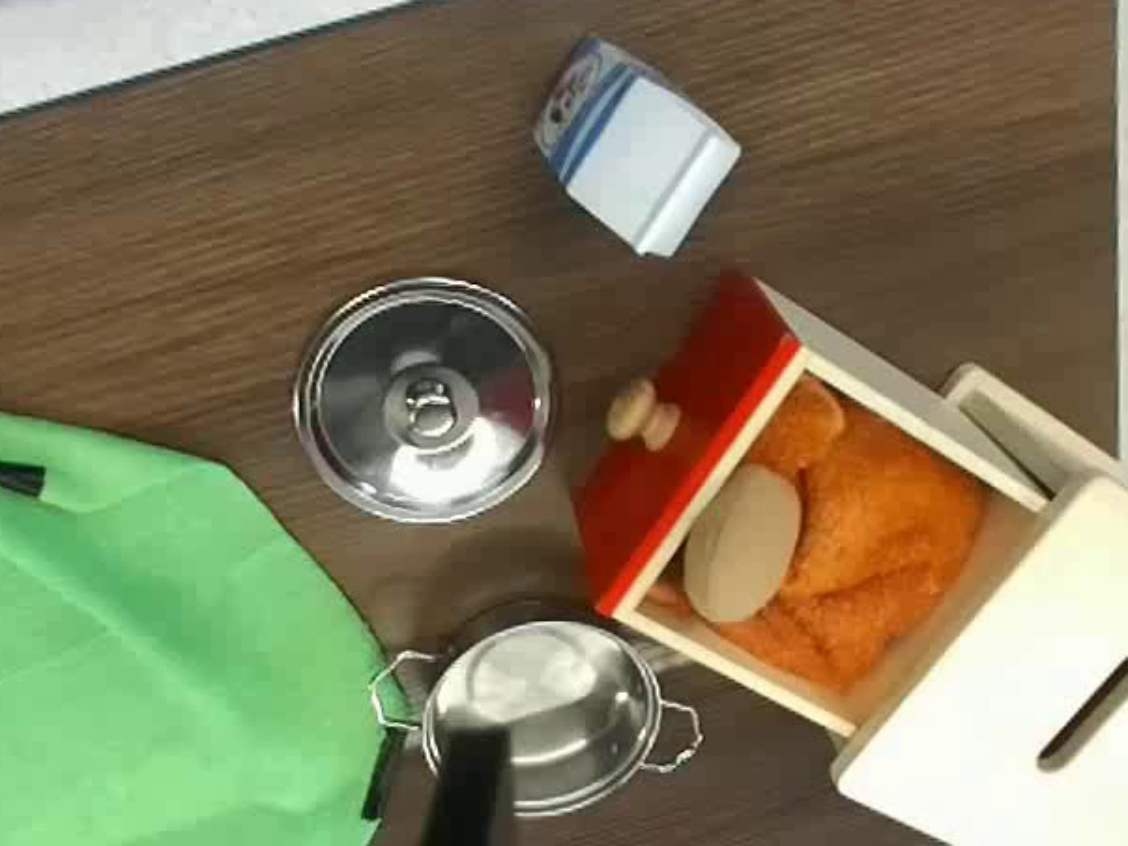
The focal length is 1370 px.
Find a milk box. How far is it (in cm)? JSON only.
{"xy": [635, 156], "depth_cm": 40.1}
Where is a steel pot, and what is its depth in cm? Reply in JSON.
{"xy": [539, 697], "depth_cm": 58.5}
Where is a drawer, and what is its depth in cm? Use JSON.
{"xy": [640, 508], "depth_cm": 47.3}
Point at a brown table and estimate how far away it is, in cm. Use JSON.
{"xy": [120, 287], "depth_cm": 46.0}
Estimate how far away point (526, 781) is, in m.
0.598
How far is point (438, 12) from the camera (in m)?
0.439
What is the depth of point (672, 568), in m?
0.487
